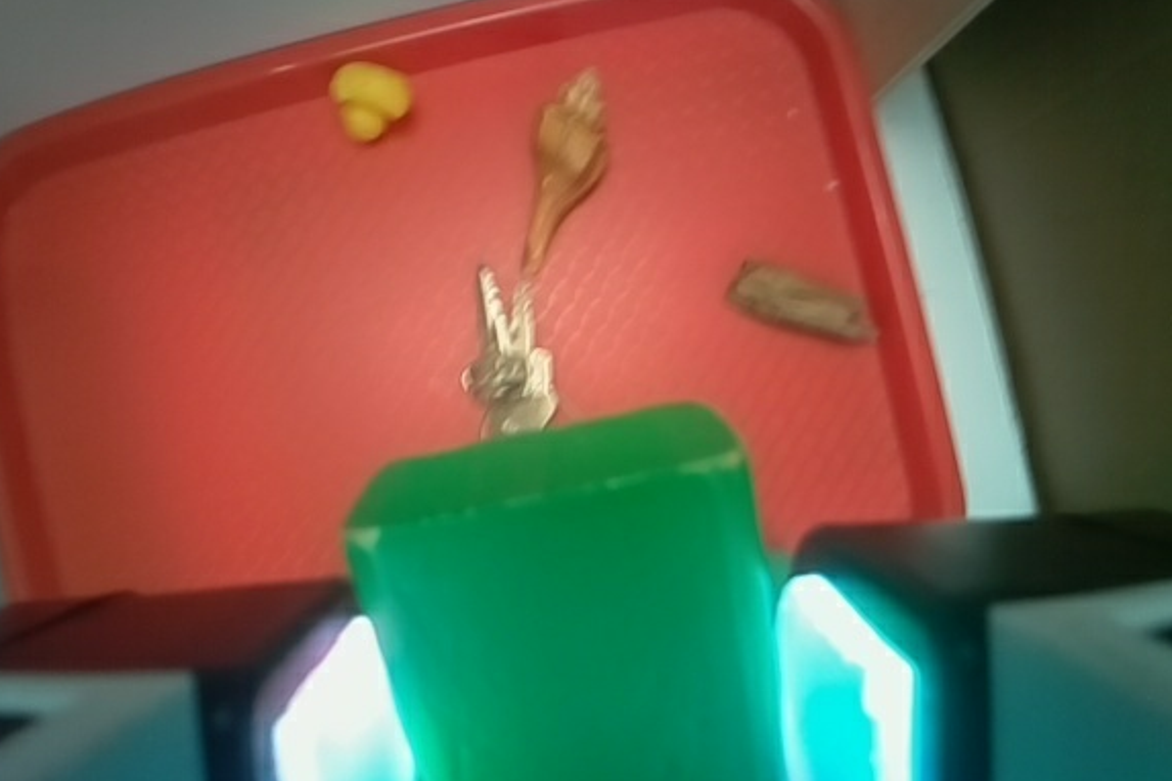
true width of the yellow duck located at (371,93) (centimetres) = 3.1
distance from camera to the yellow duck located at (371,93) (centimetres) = 28.2
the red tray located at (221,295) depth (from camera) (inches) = 11.7
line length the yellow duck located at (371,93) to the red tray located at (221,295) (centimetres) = 11.1
